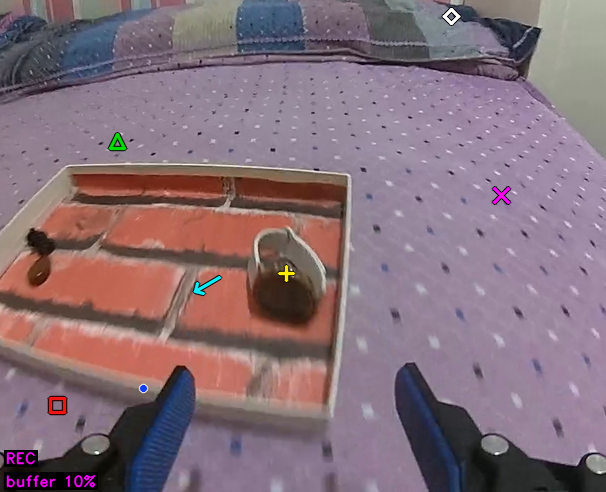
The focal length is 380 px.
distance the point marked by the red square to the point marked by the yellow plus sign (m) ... 0.186
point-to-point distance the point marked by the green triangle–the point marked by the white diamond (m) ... 1.112
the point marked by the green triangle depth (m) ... 0.510
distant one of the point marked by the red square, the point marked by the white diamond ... point marked by the white diamond
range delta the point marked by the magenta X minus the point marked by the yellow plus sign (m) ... 0.158
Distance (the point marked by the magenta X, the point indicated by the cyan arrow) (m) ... 0.350
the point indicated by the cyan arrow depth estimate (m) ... 0.290
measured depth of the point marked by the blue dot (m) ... 0.194
